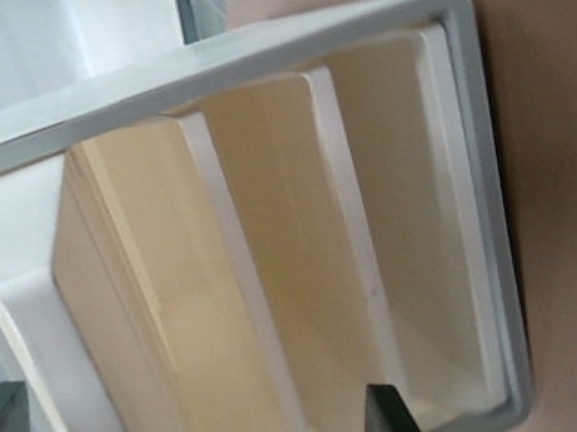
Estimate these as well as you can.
[request] Is point x=39, y=426 located more distant from the camera compared to point x=39, y=234? (Y/N)
[reply] Y.
[request] Camera-to-point x=531, y=372 range? Measure in inches. Tell me briefly.
[reply] Roughly 14.9 in.
[request] Camera-to-point x=6, y=207 range? Measure in inches. Answer in a sentence.
[reply] The camera is 8.2 in from point x=6, y=207.
